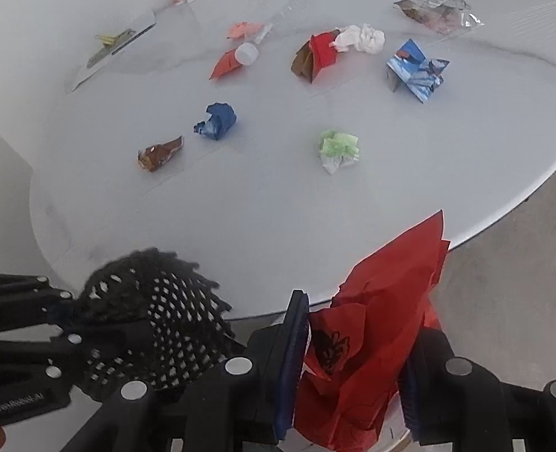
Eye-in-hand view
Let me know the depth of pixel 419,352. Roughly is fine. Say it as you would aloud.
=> eight centimetres
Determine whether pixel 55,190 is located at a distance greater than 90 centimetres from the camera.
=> nope
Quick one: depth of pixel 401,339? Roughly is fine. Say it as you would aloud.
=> nine centimetres
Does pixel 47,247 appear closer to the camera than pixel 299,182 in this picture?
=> nope
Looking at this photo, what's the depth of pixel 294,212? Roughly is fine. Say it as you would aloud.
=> thirty-two centimetres
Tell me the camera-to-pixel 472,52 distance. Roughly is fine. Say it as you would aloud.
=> thirty-five centimetres
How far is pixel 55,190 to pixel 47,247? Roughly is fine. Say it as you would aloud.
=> thirteen centimetres
